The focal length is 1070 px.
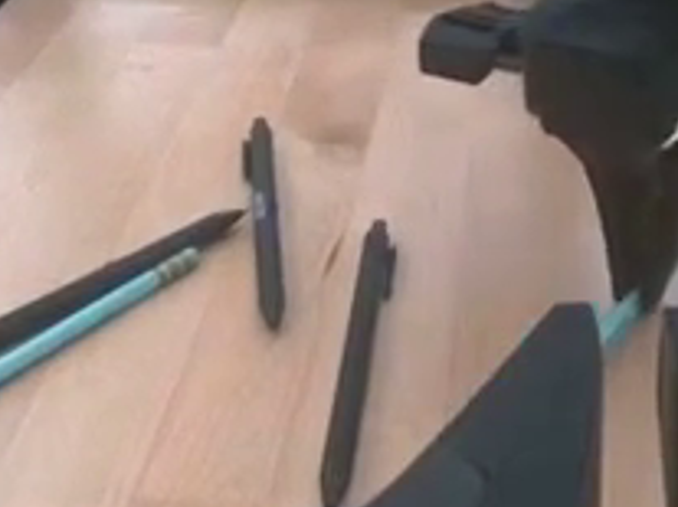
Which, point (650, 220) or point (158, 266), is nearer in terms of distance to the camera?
point (650, 220)

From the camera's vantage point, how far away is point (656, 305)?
1.293 feet

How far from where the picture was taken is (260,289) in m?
0.419

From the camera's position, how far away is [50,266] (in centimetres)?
44.9

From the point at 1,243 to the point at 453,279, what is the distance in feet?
0.613

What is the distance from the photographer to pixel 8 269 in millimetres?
449

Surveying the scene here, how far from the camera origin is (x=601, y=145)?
0.324 metres

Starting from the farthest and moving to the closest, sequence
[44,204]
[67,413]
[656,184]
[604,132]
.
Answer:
[44,204] → [67,413] → [656,184] → [604,132]

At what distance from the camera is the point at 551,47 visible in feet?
0.992

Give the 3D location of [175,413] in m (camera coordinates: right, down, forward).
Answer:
(-0.053, 0.054, 0.377)

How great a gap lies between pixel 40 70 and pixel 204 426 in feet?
0.947

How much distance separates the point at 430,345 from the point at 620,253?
0.253ft

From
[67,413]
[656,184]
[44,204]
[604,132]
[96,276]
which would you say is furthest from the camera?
[44,204]

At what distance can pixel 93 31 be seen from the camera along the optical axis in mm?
622

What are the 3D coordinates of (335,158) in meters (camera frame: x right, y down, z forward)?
(0.000, -0.044, 0.500)

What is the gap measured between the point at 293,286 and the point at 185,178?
95mm

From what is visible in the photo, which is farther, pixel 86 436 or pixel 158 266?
pixel 158 266

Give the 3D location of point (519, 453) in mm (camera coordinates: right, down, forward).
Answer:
(13, 14, 75)

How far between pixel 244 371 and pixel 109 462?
55 mm

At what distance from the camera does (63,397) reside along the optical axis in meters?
0.388

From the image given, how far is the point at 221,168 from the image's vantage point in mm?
499

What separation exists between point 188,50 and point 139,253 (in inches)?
7.54

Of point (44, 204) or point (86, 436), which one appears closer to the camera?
point (86, 436)
